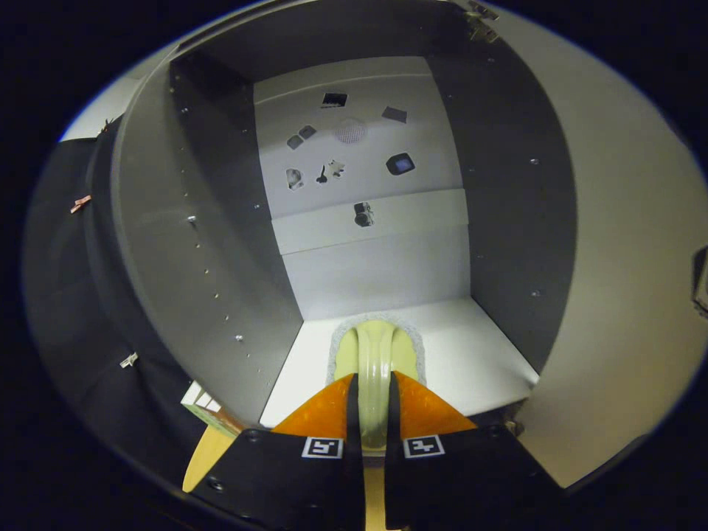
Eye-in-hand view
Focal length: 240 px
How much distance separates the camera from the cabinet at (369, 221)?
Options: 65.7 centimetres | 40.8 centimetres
40.8 centimetres
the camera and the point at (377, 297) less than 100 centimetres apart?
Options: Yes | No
Yes
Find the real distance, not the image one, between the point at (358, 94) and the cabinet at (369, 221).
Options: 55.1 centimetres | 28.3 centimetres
28.3 centimetres
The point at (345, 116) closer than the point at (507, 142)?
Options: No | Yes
No
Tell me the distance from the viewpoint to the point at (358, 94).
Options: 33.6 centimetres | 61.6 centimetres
33.6 centimetres
